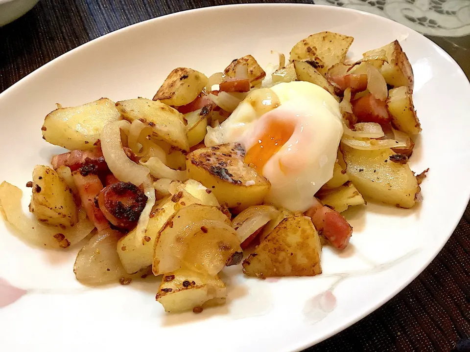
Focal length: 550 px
- From this vantage point, how far off is the sliced onion at 120,156? Tell me briefly.
- Maybe 26.1 centimeters.
- the bacon piece at 89,197 further than 10 centimeters from cam
Return a boolean.
- True
- For this image, is the soft poached egg at 289,139 less than 14 centimeters away from the camera? Return a boolean.
- False
- Report the depth value at the golden browned potato at 158,220. Tell me briefly.
- About 24.6 centimeters.
